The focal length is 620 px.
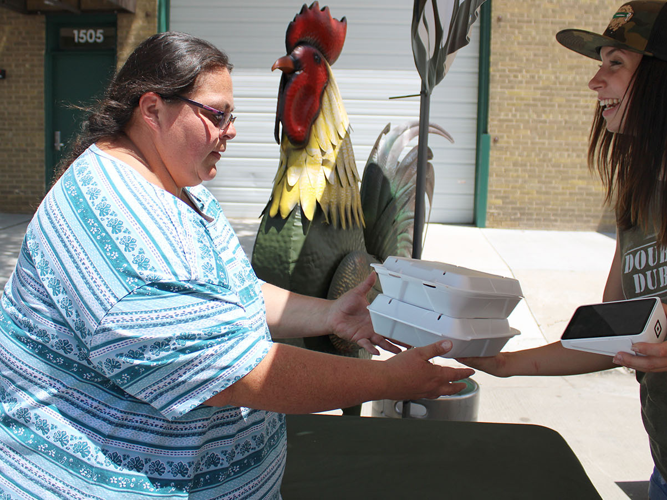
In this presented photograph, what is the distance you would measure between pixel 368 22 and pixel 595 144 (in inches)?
313

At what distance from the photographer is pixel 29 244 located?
1252 millimetres

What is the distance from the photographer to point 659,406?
1645 millimetres

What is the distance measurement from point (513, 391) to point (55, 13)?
8619mm

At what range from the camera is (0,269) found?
21.5 ft

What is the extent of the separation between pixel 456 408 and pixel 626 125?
5.82 feet

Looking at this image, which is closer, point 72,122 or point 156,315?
point 156,315

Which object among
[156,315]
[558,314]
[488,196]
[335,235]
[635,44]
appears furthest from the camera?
[488,196]

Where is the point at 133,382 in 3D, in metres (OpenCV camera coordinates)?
(-0.37, 0.25, 1.15)

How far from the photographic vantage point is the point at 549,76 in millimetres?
9216

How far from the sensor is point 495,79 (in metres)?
9.21

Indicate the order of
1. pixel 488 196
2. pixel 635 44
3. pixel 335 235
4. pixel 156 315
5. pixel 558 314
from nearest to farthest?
pixel 156 315 < pixel 635 44 < pixel 335 235 < pixel 558 314 < pixel 488 196

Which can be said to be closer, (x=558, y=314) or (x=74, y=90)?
(x=558, y=314)

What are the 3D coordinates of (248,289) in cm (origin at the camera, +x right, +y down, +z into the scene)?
(-19, 9, 141)

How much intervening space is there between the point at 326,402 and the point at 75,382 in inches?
19.9

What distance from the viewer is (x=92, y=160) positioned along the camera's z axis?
1.27 meters

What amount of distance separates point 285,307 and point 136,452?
79 cm

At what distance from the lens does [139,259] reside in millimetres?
1133

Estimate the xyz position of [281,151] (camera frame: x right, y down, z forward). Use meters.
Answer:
(-0.25, -0.48, 3.02)

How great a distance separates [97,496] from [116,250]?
19.7 inches

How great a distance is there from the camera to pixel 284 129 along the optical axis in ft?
9.55

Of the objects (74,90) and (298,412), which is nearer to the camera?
(298,412)

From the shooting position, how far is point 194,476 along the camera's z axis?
1.31 meters
